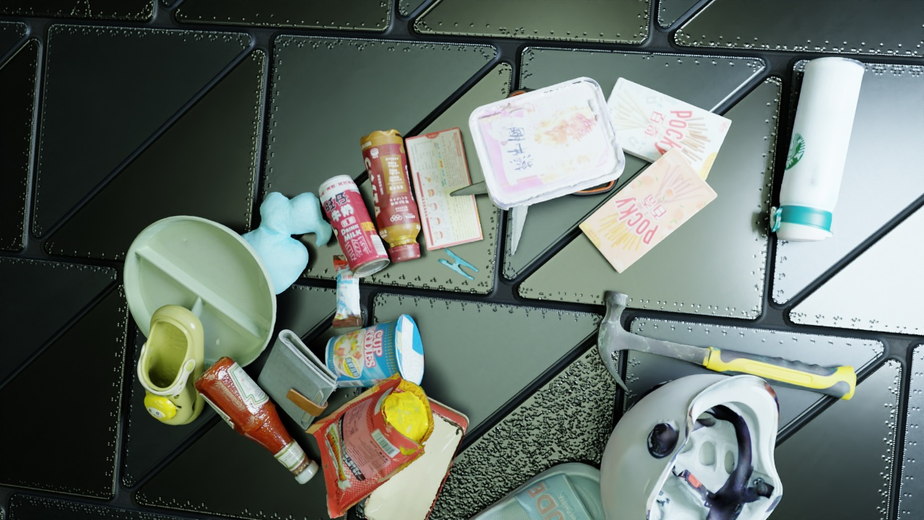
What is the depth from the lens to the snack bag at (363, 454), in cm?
85.7
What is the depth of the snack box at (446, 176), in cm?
90.4
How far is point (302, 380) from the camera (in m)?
0.869
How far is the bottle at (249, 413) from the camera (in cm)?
90.9
